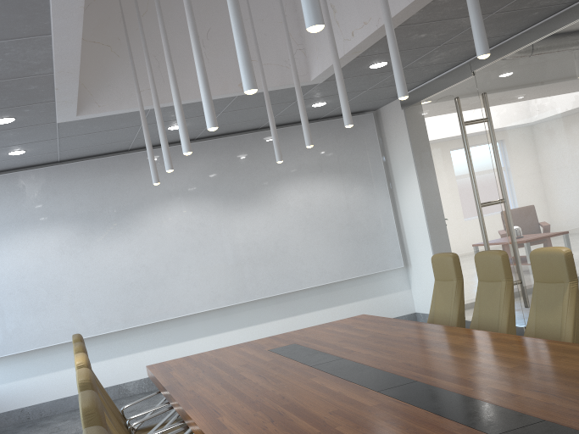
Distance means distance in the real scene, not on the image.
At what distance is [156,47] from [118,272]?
3.84 m

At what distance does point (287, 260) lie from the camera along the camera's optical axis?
11.4 metres

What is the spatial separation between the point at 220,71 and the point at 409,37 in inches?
81.4

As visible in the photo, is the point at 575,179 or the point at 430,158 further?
the point at 430,158

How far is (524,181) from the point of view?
28.7ft

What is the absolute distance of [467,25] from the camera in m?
7.39

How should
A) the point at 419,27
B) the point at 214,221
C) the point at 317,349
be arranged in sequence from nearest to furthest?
1. the point at 317,349
2. the point at 419,27
3. the point at 214,221

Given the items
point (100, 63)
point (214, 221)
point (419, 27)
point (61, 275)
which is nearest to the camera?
point (419, 27)

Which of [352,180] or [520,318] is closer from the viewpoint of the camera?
[520,318]

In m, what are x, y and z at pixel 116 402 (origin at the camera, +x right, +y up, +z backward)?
(-2.44, -2.61, -10.45)

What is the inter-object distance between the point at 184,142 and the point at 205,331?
5949 millimetres

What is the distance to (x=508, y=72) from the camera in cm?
866

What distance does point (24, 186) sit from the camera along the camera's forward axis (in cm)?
1033

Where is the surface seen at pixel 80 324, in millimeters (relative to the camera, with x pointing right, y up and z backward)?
(-2942, -1507, -10410)

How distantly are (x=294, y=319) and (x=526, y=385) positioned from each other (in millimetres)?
7741

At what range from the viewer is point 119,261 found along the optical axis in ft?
34.9

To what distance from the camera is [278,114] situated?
34.5ft

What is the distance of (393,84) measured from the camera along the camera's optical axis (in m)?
9.96

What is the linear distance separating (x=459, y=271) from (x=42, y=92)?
4.08m

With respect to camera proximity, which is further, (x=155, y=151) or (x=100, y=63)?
(x=155, y=151)

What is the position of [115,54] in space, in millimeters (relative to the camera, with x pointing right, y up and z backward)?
(-1827, 1706, -7854)

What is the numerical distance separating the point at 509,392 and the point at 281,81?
5250 mm

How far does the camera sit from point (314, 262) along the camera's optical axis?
1147cm
